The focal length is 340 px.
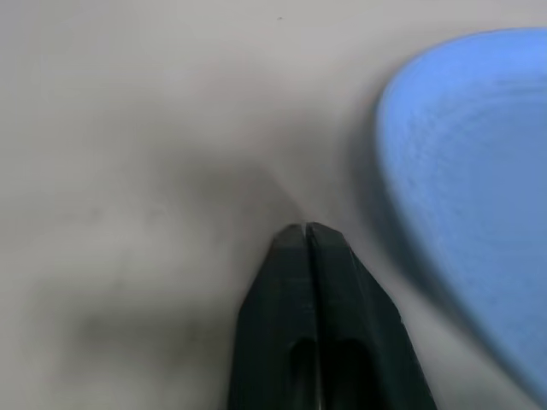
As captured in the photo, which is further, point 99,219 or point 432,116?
point 432,116

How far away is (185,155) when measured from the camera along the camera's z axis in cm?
11.0

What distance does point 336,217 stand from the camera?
108 millimetres

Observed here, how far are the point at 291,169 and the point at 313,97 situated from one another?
0.04 meters

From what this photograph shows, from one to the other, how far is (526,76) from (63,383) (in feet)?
0.67

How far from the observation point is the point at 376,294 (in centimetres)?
6.7

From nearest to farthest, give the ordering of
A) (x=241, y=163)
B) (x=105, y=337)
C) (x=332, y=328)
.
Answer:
(x=332, y=328)
(x=105, y=337)
(x=241, y=163)

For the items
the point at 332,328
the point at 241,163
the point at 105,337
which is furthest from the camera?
the point at 241,163

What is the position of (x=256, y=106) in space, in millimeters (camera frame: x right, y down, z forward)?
(-6, -37, 126)

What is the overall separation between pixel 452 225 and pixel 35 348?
0.12 meters

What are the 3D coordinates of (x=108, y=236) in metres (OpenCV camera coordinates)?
(-0.047, 0.009, 0.095)

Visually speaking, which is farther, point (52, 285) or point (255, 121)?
point (255, 121)

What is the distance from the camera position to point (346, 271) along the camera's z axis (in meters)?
0.07

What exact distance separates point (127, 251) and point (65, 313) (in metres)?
0.02

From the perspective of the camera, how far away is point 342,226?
10.7 cm

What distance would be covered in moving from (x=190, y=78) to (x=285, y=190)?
0.06 metres

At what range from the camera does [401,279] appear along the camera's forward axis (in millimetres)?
97

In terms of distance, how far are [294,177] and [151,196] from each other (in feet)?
0.15

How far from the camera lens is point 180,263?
94 mm

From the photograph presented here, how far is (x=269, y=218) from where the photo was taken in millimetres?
105

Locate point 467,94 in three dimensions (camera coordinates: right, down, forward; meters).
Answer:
(0.082, -0.047, 0.141)

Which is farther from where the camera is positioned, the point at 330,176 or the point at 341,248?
the point at 330,176

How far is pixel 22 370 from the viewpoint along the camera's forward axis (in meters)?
0.08
